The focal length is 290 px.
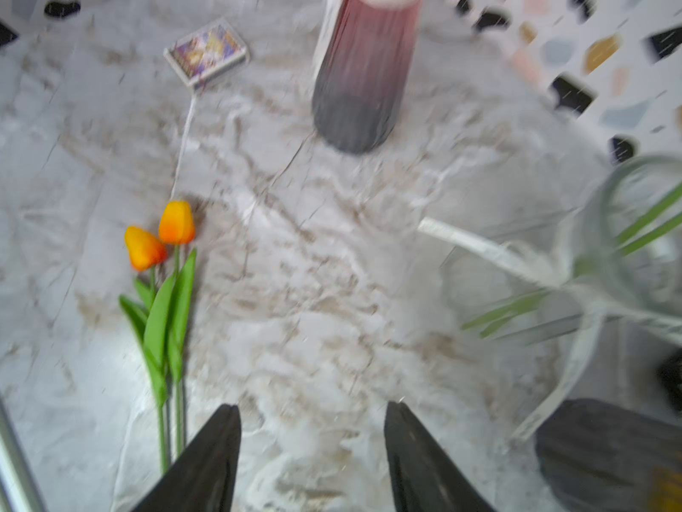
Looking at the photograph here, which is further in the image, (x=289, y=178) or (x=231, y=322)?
(x=289, y=178)

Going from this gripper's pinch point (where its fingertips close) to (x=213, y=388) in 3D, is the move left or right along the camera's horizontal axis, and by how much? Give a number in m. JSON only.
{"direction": "left", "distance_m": 0.119}

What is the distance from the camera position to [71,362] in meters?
0.262

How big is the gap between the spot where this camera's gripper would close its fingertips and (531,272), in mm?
199

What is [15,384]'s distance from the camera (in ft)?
0.819

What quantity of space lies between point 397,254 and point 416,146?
0.450 feet

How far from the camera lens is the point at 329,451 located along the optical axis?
0.278 m

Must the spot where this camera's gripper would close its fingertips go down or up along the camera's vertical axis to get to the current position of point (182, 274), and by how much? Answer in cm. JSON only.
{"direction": "up", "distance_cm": 3.2}

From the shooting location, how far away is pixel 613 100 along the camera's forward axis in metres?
0.400

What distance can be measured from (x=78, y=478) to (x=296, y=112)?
425mm

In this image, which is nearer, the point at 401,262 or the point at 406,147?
the point at 401,262

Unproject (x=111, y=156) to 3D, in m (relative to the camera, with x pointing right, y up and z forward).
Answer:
(-0.276, 0.112, 0.318)

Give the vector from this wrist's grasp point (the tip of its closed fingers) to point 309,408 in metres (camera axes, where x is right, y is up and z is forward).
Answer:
(-0.024, -0.091, 0.190)

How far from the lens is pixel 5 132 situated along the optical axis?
306mm

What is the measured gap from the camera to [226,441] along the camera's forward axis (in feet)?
0.261

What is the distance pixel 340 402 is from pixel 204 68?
1.317 feet

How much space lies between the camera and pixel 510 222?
367mm

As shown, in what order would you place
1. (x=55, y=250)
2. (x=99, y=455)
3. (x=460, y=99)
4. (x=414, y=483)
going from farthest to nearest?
(x=460, y=99) → (x=55, y=250) → (x=99, y=455) → (x=414, y=483)

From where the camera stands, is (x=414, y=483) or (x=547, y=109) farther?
(x=547, y=109)

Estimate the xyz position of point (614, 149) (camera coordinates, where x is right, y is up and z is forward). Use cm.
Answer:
(36.8, 13.5, 42.7)

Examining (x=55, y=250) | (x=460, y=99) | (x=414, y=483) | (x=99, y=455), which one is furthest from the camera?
(x=460, y=99)

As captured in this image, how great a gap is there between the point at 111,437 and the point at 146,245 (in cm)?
17.4

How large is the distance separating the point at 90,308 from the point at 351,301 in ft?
0.904

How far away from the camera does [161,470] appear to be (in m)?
0.253

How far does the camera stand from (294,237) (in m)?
0.325

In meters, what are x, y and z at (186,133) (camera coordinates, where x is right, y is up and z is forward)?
(-0.193, 0.142, 0.338)

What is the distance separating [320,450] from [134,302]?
9.27 inches
